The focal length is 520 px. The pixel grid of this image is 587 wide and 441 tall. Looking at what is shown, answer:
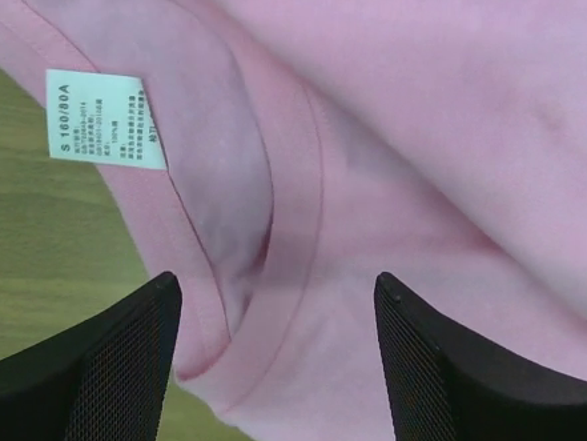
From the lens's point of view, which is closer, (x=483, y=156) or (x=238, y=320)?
(x=483, y=156)

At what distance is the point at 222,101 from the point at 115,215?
5.9 cm

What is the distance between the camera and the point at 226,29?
0.589 feet

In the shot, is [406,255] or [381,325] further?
[406,255]

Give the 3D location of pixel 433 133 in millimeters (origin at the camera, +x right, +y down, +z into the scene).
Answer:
(46, -29, 172)

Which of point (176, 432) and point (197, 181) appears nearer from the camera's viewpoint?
point (197, 181)

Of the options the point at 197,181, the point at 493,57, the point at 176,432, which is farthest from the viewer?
the point at 176,432

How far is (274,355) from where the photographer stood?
20.6 centimetres

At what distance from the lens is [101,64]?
0.184 m

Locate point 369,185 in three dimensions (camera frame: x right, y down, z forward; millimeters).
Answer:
(28, -13, 190)

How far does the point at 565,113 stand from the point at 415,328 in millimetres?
111

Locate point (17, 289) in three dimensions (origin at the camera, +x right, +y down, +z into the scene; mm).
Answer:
(-108, 27, 204)

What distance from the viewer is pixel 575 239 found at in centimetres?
17.5

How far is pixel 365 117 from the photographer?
0.572 feet

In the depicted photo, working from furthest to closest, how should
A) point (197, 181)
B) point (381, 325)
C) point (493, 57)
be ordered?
point (197, 181)
point (493, 57)
point (381, 325)

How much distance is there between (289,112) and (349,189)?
35 mm

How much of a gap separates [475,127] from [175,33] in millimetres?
107

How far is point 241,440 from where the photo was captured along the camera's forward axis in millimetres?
215

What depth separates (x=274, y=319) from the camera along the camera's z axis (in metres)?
0.202

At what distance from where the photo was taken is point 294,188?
191 mm

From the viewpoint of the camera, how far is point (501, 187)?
174mm

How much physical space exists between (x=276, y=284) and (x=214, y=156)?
53mm

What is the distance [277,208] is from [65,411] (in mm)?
123
